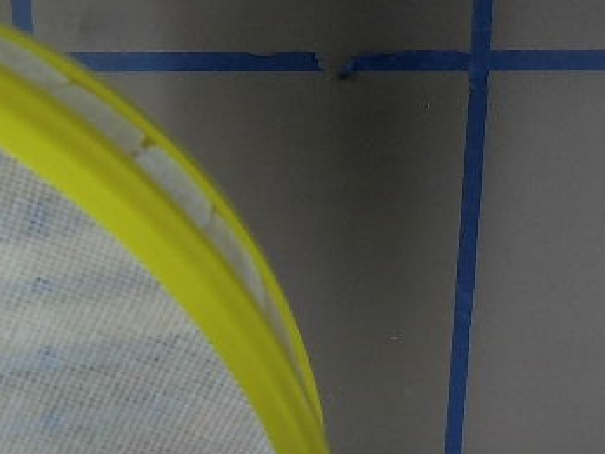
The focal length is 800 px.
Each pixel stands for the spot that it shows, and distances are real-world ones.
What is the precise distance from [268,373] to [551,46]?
353 millimetres

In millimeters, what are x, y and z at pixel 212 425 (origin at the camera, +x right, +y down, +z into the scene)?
(-18, 39, 157)

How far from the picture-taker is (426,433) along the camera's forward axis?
0.473m

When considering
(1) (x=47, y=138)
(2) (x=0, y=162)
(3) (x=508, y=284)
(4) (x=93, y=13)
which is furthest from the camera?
(3) (x=508, y=284)

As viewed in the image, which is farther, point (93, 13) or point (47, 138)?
point (93, 13)

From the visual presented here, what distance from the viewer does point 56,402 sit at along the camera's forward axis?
0.154 meters

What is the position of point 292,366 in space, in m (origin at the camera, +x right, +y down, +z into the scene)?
(-0.002, 0.022, 0.128)

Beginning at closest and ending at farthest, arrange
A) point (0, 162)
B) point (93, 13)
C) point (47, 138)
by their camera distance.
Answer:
1. point (47, 138)
2. point (0, 162)
3. point (93, 13)

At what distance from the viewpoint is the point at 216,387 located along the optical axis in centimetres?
15.5

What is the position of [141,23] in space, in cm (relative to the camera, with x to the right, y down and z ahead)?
(-8.3, -10.5, 41.8)

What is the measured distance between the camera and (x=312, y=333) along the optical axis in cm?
45.8

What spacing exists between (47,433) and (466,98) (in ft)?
1.069

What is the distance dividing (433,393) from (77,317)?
348 mm

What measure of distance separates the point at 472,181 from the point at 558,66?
73mm

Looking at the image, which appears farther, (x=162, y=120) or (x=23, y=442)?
(x=162, y=120)

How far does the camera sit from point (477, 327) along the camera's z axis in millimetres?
459

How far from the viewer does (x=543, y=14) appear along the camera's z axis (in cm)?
42.2

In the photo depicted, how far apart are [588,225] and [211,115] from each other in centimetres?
21.4

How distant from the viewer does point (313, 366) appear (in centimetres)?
46.2

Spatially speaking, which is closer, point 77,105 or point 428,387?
point 77,105

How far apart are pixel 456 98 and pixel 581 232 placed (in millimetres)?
103

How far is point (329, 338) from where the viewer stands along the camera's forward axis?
1.504 ft

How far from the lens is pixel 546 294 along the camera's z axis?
45.6 cm
